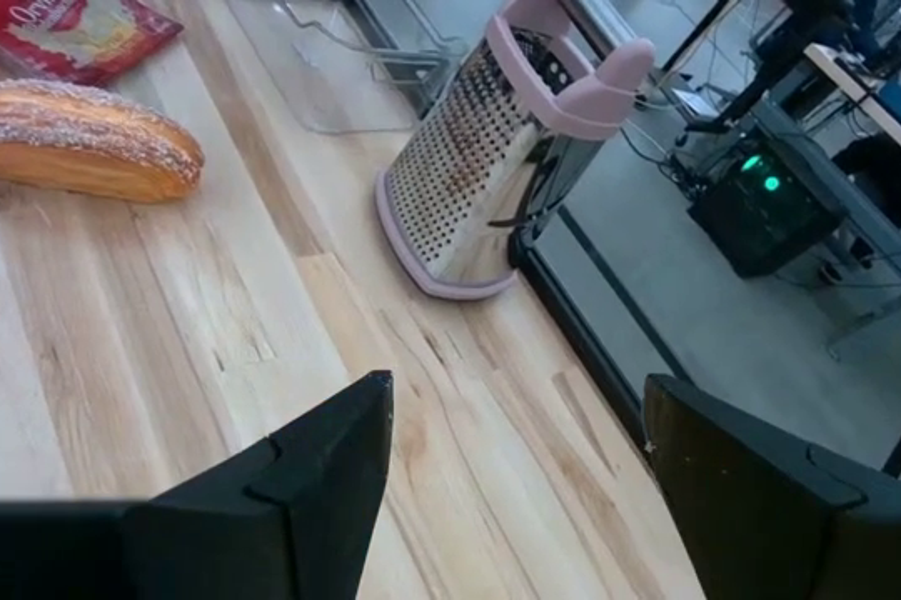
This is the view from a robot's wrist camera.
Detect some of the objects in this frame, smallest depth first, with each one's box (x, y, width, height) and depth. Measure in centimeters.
- metal box grater: [375, 0, 279, 300]; 43.4 cm
- clear plastic container: [229, 0, 238, 133]; 62.0 cm
- black computer tower: [689, 138, 157, 140]; 259.4 cm

